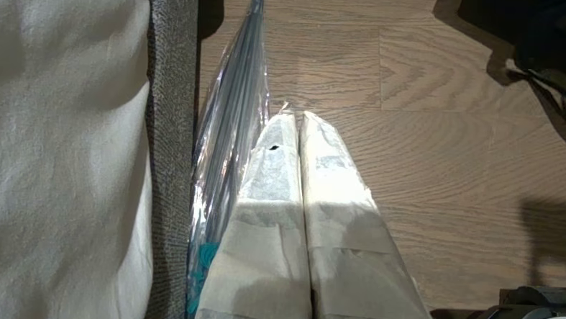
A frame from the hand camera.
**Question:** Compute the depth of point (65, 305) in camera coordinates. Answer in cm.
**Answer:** 19.9 centimetres or so.

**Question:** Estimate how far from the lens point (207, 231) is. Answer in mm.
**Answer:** Looks like 581 millimetres.

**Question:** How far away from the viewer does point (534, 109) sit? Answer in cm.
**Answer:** Approximately 69.6 centimetres.

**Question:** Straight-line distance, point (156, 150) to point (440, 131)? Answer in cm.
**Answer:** That's roughly 46.4 centimetres.

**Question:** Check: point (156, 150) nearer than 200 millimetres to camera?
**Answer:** No

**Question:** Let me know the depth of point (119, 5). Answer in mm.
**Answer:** Its depth is about 249 millimetres.

